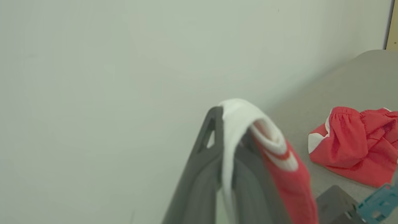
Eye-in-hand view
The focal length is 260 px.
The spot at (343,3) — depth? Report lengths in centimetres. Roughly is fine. 98 cm.
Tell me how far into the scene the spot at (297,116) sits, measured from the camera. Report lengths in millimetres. 627 mm.
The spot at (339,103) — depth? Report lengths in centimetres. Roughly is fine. 65 cm.
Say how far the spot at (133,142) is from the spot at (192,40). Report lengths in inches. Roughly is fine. 10 in.
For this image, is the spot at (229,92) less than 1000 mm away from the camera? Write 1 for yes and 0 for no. 1
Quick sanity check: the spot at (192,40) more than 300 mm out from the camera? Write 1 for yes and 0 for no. 1
